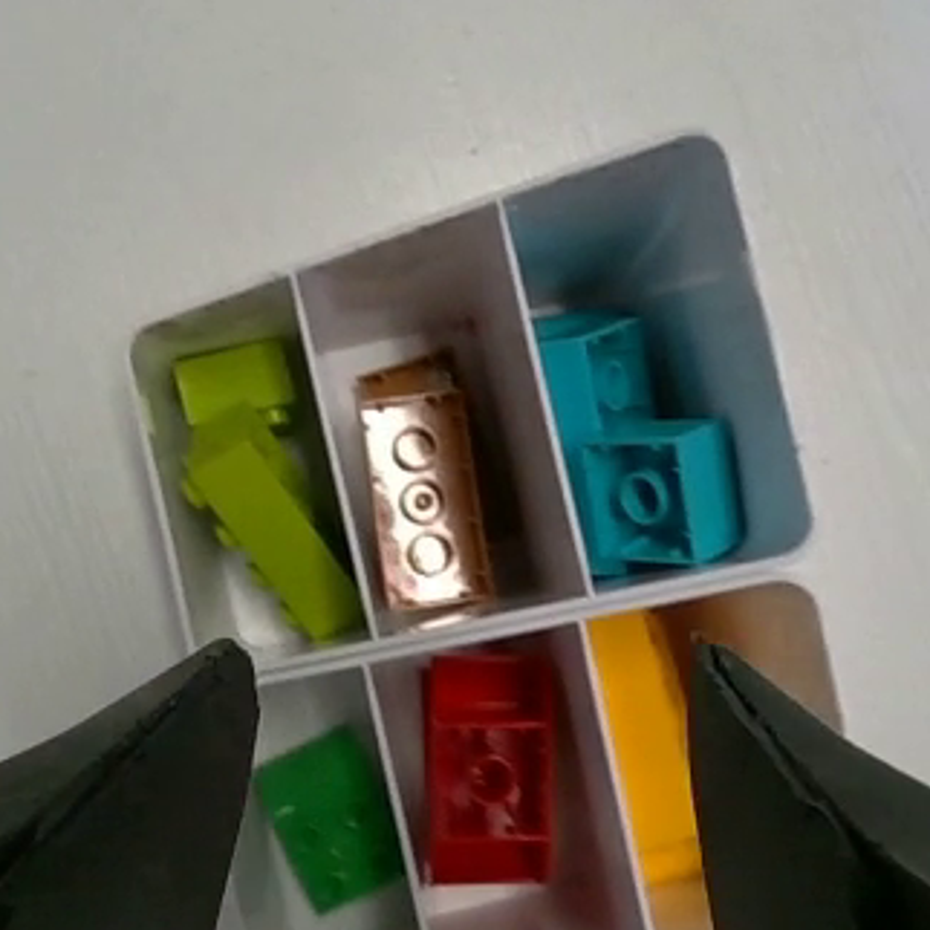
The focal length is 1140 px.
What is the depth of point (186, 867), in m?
0.12
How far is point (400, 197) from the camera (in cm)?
36.9
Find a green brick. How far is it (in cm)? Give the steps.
Pixel: (322, 789)
Endpoints: (300, 745), (368, 892)
Size in the image = √((368 - 300)² + (892 - 745)²) = 162 px
Actual size ≈ 4.8 cm
Depth = focal length × actual size / size in the image = 1140 × 4.8 / 162 = 33.8 cm
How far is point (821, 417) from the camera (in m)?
0.38
